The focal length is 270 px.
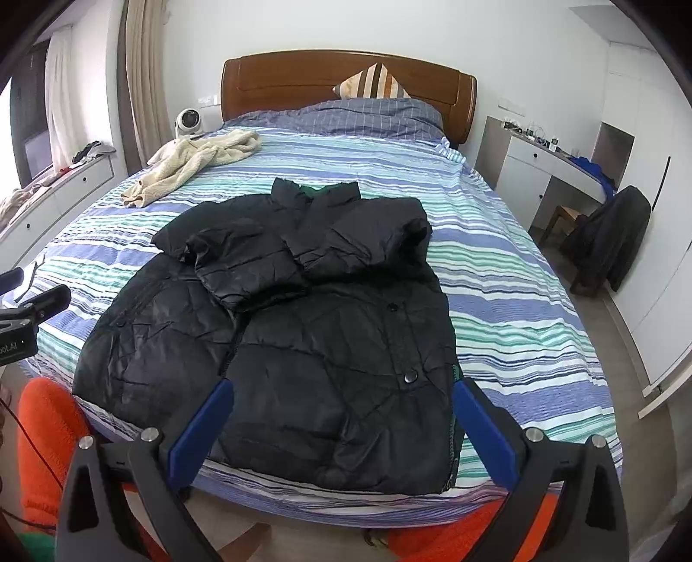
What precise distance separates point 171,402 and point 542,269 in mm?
818

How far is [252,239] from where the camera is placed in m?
0.437

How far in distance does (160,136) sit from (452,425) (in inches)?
106.51

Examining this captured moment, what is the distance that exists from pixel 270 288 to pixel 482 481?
0.349m

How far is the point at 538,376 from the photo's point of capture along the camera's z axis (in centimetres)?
31.9

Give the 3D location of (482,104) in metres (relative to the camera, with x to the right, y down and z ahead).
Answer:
(1.070, -1.486, 1.408)

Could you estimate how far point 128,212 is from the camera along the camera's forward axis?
0.567m

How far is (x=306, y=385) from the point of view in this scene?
253 millimetres

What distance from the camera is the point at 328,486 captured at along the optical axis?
20.2 centimetres

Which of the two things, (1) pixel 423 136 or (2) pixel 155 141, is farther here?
(2) pixel 155 141

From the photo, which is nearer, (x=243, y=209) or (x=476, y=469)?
(x=476, y=469)

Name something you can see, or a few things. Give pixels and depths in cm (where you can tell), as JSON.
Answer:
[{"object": "desk", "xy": [554, 164]}, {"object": "cream fleece garment", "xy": [195, 164], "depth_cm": 73.1}, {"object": "striped bed", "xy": [519, 311], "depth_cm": 41.9}, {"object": "black puffer jacket", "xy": [303, 329], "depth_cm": 30.7}]

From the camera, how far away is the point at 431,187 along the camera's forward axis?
79.3 centimetres

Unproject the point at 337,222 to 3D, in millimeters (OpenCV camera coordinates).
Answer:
(-7, -135, 454)

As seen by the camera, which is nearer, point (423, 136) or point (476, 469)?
point (476, 469)

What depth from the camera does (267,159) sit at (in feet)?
2.940

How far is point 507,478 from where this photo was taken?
0.183 ft

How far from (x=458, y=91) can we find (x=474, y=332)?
6.181ft
